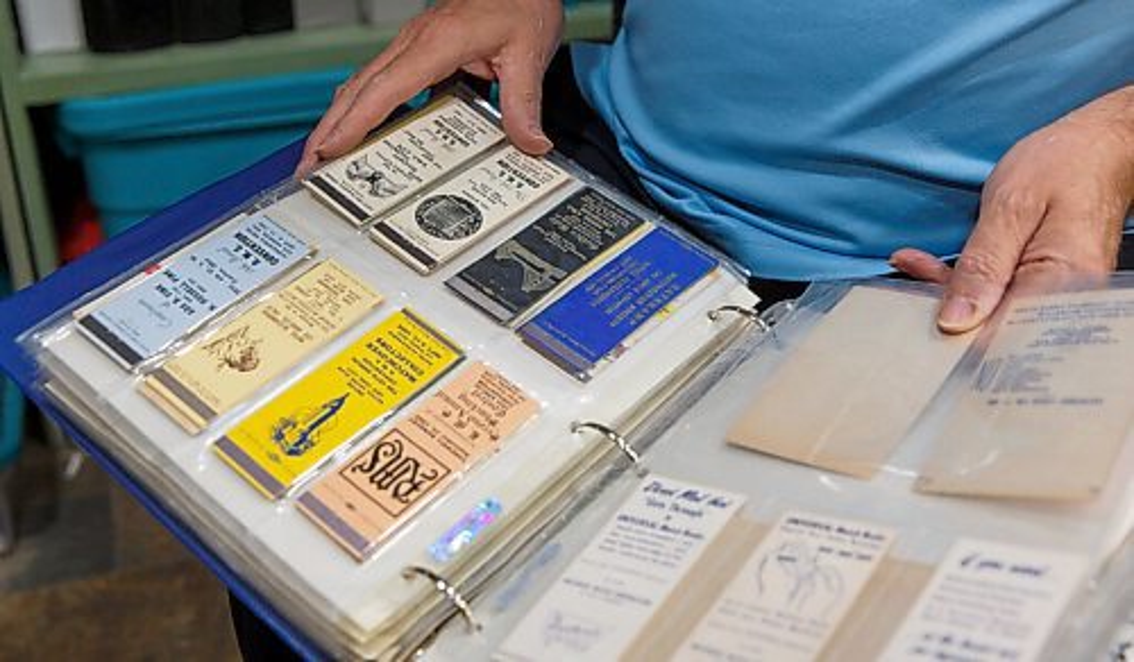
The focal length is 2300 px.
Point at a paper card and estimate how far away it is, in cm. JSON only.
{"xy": [853, 384], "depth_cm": 95.5}
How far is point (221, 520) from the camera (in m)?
0.92
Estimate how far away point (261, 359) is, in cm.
97.0
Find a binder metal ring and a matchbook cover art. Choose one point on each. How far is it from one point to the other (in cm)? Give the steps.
Binder metal ring: at (445, 592), depth ≈ 90.3 cm
Matchbook cover art: at (336, 402), depth ≈ 95.6 cm
Offset in the image plane ≈ 8.8 cm
Depth offset = 95.6 - 90.3 = 5.3 cm
Total distance = √(offset in the image plane² + depth offset²) = √(8.8² + 5.3²) = 10.3 cm
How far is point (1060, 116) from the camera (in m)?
1.07
